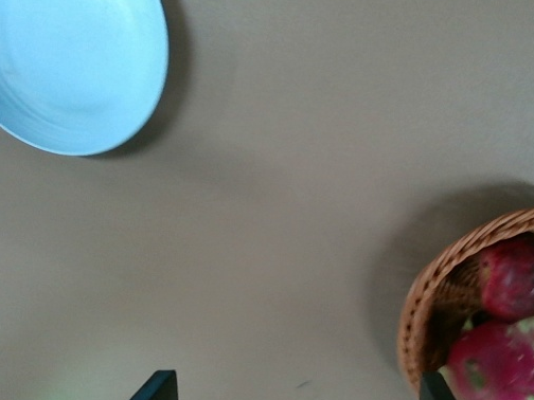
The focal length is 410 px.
Align with the blue plate near (74, 51): left or right?
A: left
B: right
Answer: A
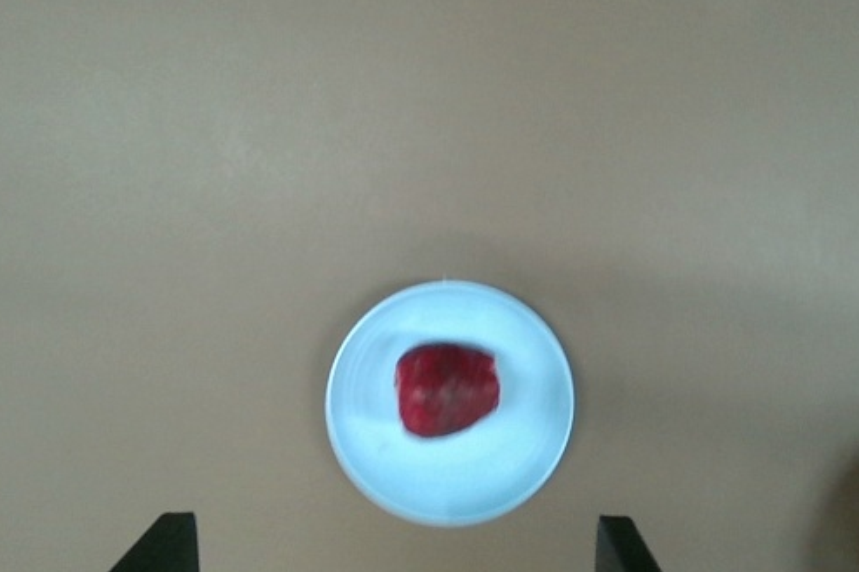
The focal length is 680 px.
Align with the blue plate near (466, 476): left or right?
A: left
B: right
Answer: B
